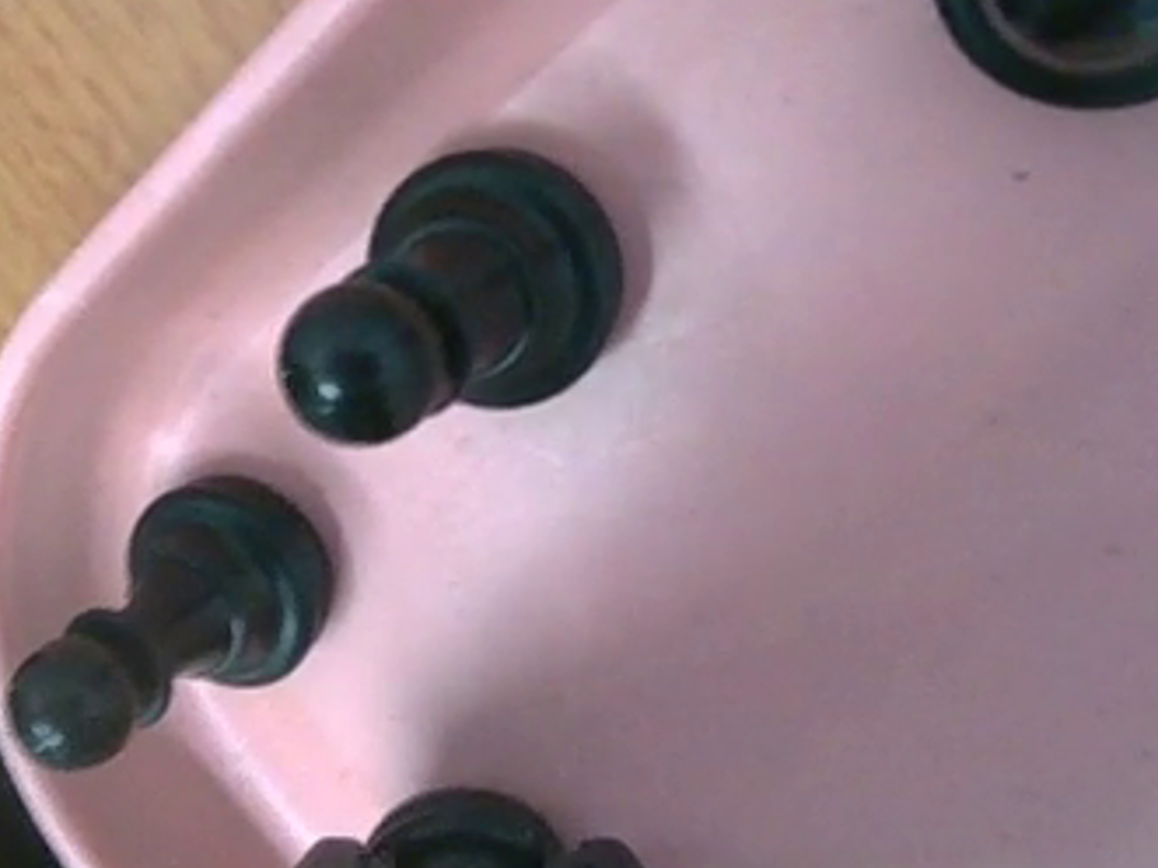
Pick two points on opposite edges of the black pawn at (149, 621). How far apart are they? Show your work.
Actual size ≈ 2.3 cm
Edges: (13, 687), (319, 540)
Size in the image = √((319 - 13)² + (687 - 540)²) = 339 px
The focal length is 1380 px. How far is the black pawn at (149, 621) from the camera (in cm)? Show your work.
Distance = focal length × actual size / size in the image = 1380 × 2.3 / 339 = 9.4 cm
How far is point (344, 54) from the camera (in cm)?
7.4
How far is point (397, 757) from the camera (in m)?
0.102
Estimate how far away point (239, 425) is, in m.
0.097
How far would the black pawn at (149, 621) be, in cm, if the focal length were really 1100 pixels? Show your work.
Distance = focal length × actual size / size in the image = 1100 × 2.3 / 339 = 7.5 cm
